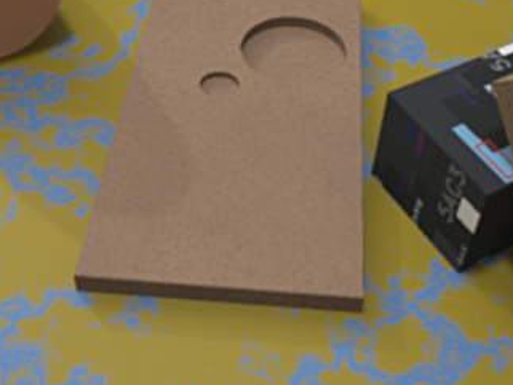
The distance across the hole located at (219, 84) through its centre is 0.7 inches.
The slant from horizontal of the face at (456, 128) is 0°.
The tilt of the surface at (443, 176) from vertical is 0°.
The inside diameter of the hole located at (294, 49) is 2.1 inches.
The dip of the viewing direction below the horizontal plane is 50°.
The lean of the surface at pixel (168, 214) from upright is 90°.
